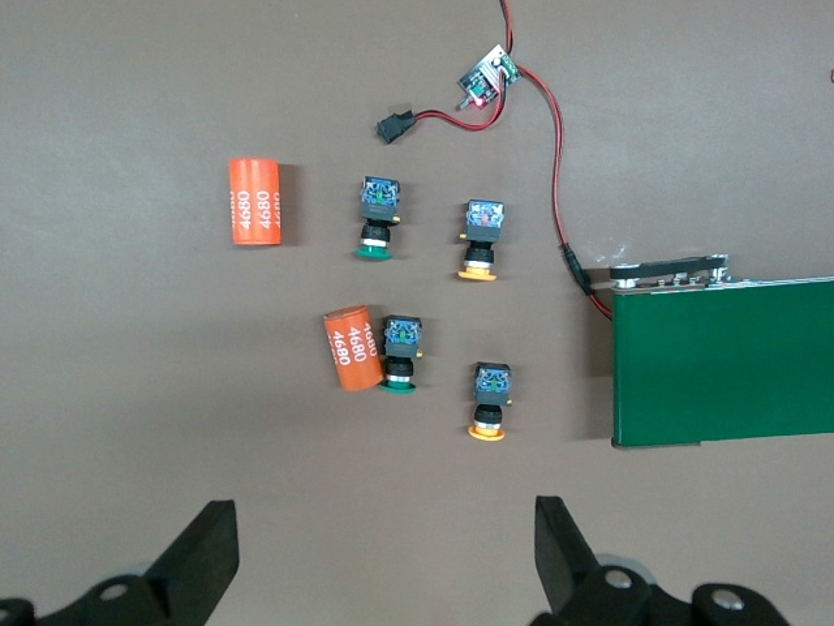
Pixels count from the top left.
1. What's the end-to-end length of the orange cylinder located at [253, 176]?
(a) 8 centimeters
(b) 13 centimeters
a
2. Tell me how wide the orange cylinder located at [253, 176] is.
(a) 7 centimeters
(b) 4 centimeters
b
